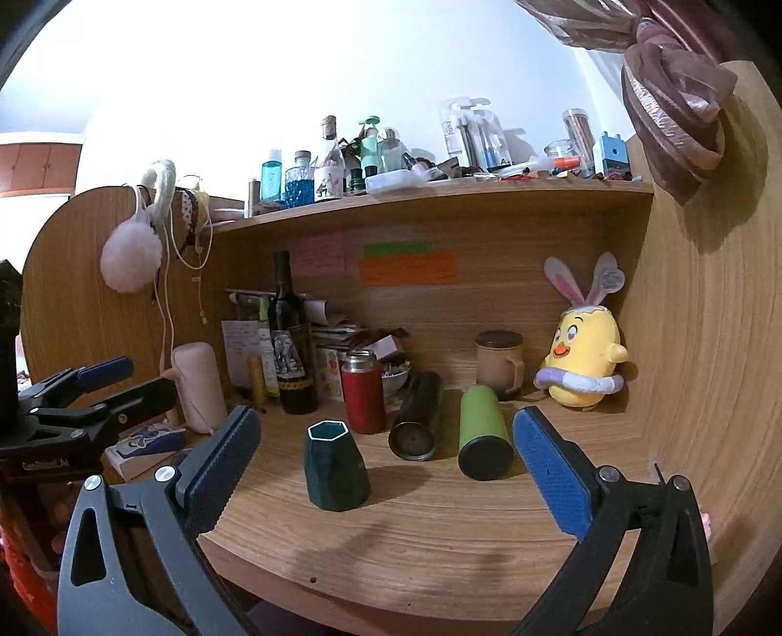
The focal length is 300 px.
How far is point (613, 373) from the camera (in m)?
0.394
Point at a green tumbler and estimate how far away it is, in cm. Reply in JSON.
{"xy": [335, 471], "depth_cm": 28.4}
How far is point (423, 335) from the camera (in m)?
0.635
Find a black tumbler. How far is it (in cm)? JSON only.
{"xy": [414, 431], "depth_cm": 37.5}
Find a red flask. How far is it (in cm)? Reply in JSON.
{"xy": [362, 372], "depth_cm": 43.7}
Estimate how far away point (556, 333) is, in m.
0.488
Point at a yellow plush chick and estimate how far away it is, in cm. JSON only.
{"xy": [587, 350], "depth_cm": 40.1}
